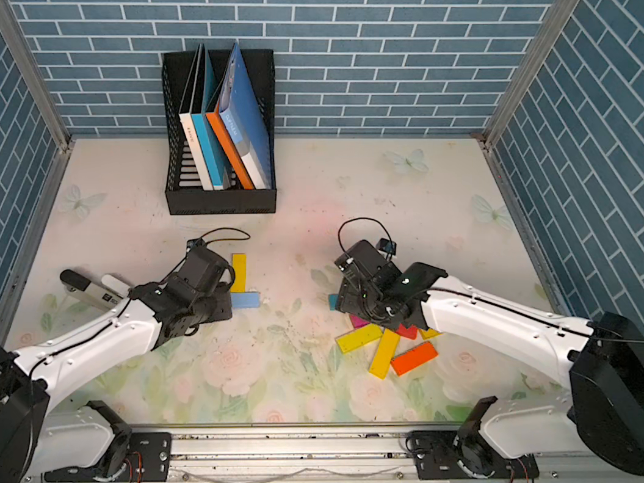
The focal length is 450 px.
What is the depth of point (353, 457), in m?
0.771
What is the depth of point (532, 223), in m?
1.113
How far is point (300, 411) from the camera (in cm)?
80.6
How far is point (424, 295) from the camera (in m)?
0.588
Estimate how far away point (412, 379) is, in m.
0.844
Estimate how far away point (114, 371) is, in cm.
85.1
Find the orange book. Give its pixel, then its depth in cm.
(246, 184), 101.3 cm
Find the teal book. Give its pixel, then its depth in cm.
(209, 139), 89.8 cm
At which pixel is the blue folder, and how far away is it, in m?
(248, 130), 0.965 m
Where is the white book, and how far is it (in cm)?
(188, 123), 86.0 cm
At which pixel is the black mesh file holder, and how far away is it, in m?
(220, 142), 0.920 m
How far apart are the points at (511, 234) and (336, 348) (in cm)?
51.5
